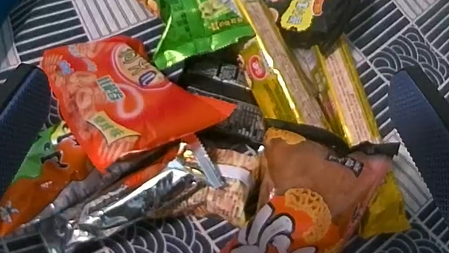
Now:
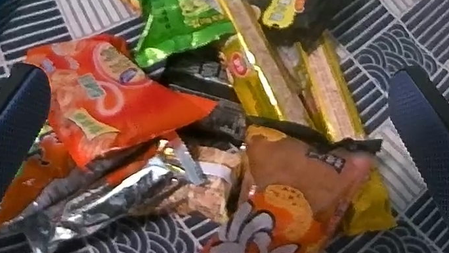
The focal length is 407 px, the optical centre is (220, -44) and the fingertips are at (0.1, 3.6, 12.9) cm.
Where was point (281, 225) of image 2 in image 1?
[300, 228]
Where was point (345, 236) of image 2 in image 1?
[359, 239]
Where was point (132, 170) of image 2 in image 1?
[151, 173]
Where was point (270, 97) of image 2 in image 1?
[288, 100]
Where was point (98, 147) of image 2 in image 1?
[119, 150]
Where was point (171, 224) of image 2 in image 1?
[188, 226]
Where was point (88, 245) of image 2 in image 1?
[105, 247]
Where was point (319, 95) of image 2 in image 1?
[336, 99]
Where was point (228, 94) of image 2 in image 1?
[246, 96]
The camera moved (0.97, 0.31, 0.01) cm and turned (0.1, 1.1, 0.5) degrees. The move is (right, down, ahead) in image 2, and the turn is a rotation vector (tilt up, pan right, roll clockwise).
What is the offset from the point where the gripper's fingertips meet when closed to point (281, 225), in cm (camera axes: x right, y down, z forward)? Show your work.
Match in image 1: (300, 228)
Lens distortion: too large to triangulate
Depth by eye ~ 19.5 cm
Right of the camera ~ 3.5 cm
Down from the camera ~ 15.5 cm
Offset = (right, down, depth) - fingertips = (3.5, 15.5, 19.5) - (0.1, 3.6, 12.9) = (3.4, 11.9, 6.6) cm
Would closing now pinch that exact spot? no
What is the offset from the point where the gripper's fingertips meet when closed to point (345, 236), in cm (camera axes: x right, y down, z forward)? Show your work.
Match in image 1: (359, 239)
Lens distortion: too large to triangulate
Depth by eye ~ 25.4 cm
Right of the camera ~ 9.9 cm
Down from the camera ~ 22.2 cm
Offset = (right, down, depth) - fingertips = (9.9, 22.2, 25.4) - (0.1, 3.6, 12.9) = (9.8, 18.6, 12.5) cm
Would closing now pinch that exact spot? no
